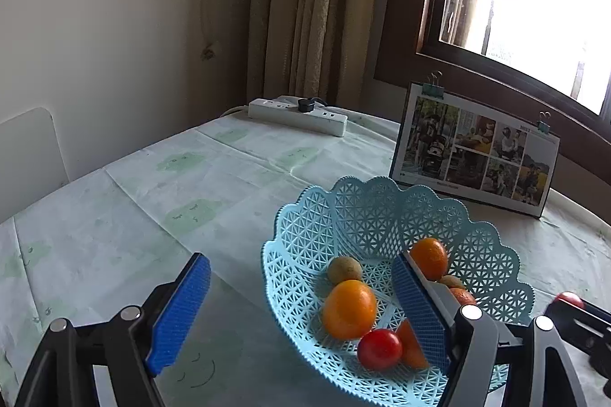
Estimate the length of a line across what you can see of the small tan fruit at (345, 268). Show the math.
Physical span ≈ 2.7 cm
Edge pixels: (326, 272), (361, 266)
Span in pixels = √((361 − 326)² + (272 − 266)²) = 36 px
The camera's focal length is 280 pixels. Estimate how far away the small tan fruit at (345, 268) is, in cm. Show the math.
Distance from the camera = focal length × physical span / span in pixels = 280 × 2.7 / 36 = 21.0 cm
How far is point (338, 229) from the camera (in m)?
0.249
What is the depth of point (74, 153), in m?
0.492
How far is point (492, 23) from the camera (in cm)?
70.0
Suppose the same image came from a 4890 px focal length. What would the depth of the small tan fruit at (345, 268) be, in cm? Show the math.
Distance from the camera = focal length × physical span / span in pixels = 4890 × 2.7 / 36 = 366.8 cm
